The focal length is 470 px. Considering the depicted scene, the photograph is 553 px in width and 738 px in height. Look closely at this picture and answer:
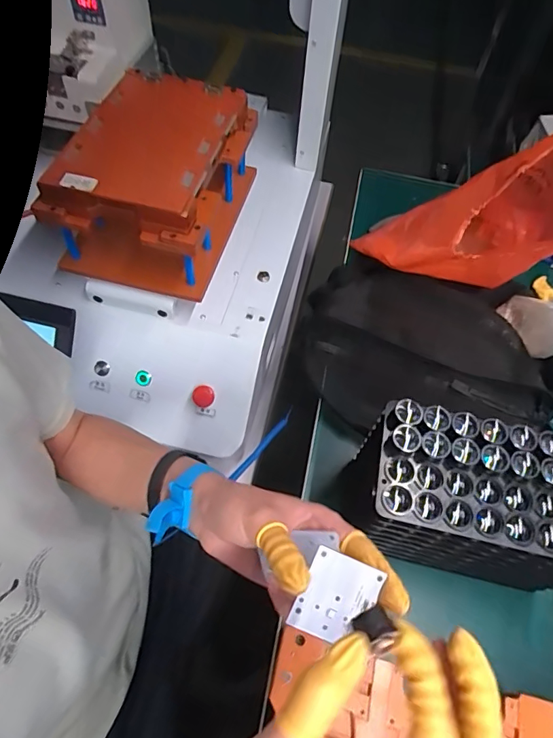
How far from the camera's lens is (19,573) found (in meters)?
0.33

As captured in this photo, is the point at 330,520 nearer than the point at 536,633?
Yes

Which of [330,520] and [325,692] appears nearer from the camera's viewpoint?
[325,692]

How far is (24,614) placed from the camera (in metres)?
0.33

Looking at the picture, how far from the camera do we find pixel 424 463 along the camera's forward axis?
37.5cm

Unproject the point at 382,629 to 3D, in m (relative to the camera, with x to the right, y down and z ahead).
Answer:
(0.050, 0.121, 0.217)

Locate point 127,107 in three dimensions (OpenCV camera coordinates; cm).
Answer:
(-18.6, -32.6, 58.1)

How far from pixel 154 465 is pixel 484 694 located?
11.68 inches

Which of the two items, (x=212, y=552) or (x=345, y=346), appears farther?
(x=345, y=346)

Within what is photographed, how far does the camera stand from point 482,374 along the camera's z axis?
54.6 centimetres

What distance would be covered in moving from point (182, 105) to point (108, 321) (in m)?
0.29

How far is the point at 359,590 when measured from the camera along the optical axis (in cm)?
26.5

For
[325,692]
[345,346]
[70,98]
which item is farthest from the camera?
[70,98]

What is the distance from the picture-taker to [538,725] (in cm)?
37.6

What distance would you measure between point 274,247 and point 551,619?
0.56m

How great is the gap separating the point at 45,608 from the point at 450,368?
46.4 cm

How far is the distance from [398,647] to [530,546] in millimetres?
181

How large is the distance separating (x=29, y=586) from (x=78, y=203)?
1.254 feet

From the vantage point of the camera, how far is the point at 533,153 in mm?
432

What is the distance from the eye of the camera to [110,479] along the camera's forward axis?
16.71 inches

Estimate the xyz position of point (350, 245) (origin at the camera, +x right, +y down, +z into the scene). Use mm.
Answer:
(108, -178, 673)

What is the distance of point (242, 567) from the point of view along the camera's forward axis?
340 millimetres

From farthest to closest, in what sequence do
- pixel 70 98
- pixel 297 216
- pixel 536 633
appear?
pixel 297 216 → pixel 70 98 → pixel 536 633
